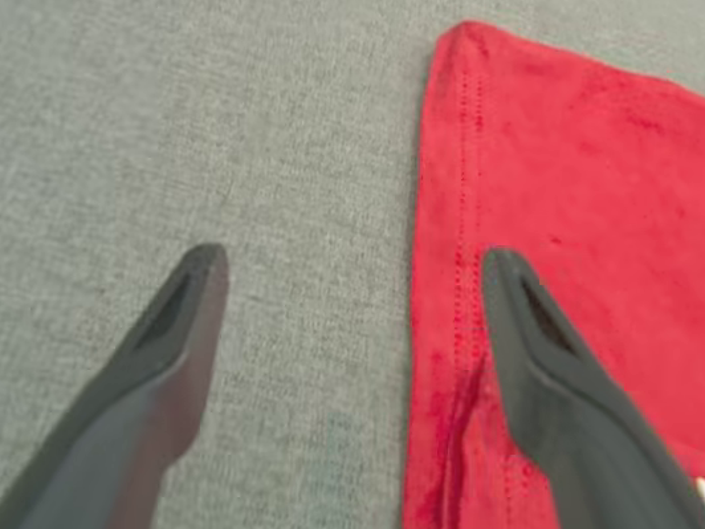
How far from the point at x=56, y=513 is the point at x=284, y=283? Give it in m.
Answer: 0.103 m
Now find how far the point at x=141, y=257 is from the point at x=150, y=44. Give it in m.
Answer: 0.075 m
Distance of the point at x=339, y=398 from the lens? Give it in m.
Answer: 0.155 m
